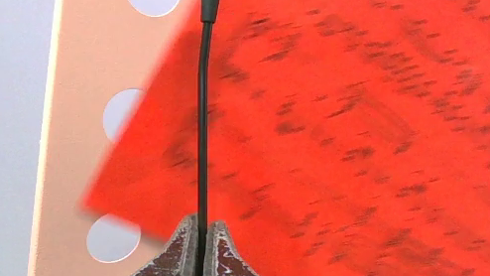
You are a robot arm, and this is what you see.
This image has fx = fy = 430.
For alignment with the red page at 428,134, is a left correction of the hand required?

No.

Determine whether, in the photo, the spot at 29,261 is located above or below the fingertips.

Below.

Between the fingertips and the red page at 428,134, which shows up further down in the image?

The fingertips.

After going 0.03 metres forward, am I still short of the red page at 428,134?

Yes.

